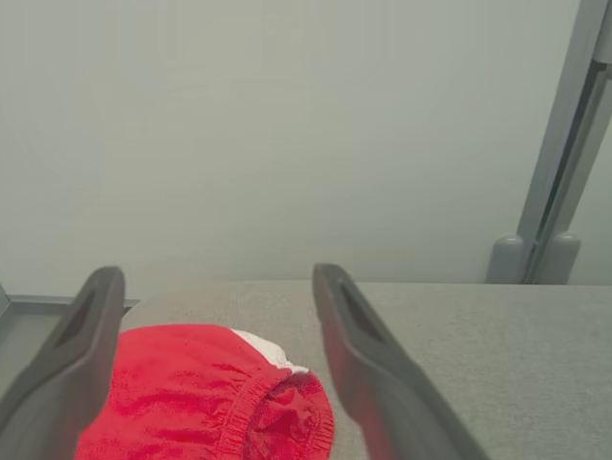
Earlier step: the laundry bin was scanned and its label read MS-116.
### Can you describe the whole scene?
Two dark, out-of-focus gripper fingers reach in from the bottom of the view, with a red cloth item on a grey surface between and behind them. A plain pale panel fills the background, and grey metal-looking posts stand on the right.

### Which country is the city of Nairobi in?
Nairobi is in Kenya.

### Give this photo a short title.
Red fabric between gripper fingers

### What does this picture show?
A piece of bright red, gathered fabric with a bit of white lies on a grey surface, seen between two blurry gripper fingers.

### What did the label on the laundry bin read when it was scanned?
The laundry bin's label read MS-116.

### How far apart are the red shorts at (189, 444) and the spot at (92, 405) in real space, point to point (centimetres)? Just the number.
20.5

